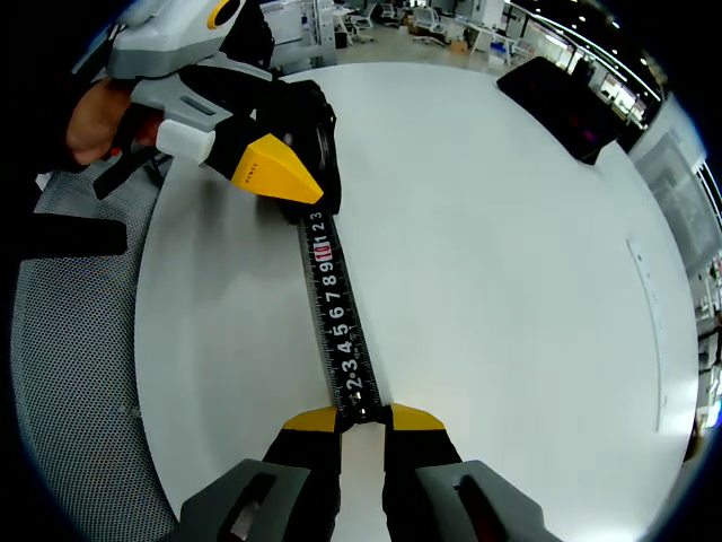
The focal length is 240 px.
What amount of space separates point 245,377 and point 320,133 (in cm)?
16.0

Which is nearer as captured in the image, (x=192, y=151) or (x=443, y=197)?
(x=192, y=151)

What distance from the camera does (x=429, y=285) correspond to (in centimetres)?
15.2

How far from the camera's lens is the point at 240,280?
6.12 inches

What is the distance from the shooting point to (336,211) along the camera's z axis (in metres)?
0.163

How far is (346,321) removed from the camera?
12.2 centimetres

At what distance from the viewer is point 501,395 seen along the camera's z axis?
12.7 cm

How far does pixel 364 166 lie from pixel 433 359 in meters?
0.163

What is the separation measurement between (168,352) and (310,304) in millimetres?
127

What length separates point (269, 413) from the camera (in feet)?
0.412

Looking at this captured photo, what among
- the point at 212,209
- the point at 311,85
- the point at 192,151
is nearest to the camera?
the point at 192,151

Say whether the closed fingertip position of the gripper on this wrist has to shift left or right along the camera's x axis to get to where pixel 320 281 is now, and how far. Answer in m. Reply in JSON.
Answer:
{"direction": "left", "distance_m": 0.027}

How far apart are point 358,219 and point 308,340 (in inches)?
3.60

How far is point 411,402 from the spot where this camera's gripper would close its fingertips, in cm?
2.5

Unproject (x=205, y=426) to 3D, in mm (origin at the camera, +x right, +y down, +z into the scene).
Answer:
(-110, 96, 120)

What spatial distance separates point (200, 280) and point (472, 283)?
20.2 centimetres

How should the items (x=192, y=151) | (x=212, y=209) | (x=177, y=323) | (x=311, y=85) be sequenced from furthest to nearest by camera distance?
(x=212, y=209)
(x=177, y=323)
(x=311, y=85)
(x=192, y=151)

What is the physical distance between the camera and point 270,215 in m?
0.173

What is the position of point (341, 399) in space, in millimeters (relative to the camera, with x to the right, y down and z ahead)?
(-11, 54, 108)

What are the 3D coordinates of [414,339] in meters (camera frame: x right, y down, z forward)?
(0.031, 0.031, 0.141)

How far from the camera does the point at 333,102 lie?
230 mm

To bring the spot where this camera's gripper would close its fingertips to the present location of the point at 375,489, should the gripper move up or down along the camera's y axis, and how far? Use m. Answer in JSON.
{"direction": "down", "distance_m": 0.062}

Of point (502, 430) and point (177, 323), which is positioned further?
point (177, 323)

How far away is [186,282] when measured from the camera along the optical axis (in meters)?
0.156

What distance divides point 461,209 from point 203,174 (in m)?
0.266

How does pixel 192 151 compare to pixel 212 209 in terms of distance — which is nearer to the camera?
pixel 192 151

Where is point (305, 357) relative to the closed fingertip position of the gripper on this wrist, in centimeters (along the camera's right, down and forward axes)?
(-4.0, -2.0, 1.2)
